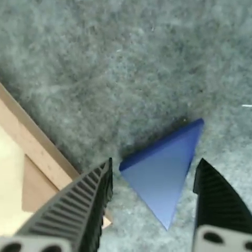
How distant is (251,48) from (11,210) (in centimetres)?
14.8

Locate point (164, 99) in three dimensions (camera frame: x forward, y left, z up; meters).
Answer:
(0.110, -0.018, 0.013)

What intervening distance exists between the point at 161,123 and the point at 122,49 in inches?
1.52

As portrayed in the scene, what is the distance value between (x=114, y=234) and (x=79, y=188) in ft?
0.22

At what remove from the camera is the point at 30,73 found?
108 millimetres

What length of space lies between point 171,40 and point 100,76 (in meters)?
0.04

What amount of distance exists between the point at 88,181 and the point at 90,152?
2.6cm

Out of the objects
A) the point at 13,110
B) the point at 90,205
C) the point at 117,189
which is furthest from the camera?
the point at 117,189

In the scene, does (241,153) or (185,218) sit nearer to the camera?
(241,153)

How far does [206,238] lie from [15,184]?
103 millimetres

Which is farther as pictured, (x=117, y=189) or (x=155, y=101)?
(x=117, y=189)

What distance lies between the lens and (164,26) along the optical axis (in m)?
0.10

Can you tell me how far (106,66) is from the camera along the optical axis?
105 mm

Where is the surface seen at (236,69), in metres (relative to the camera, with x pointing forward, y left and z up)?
(0.102, -0.048, 0.025)

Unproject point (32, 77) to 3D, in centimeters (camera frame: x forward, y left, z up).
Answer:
(10.8, 4.2, 2.2)

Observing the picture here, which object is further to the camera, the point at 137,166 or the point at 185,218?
the point at 185,218

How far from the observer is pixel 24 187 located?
0.12 meters

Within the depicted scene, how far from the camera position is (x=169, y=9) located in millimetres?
94

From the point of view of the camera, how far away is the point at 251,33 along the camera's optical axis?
95 millimetres

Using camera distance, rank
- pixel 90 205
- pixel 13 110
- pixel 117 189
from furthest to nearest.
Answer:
pixel 117 189 → pixel 13 110 → pixel 90 205

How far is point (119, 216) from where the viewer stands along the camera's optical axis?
0.14 metres

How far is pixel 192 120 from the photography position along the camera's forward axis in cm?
11.3

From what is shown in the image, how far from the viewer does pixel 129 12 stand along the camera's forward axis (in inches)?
3.77
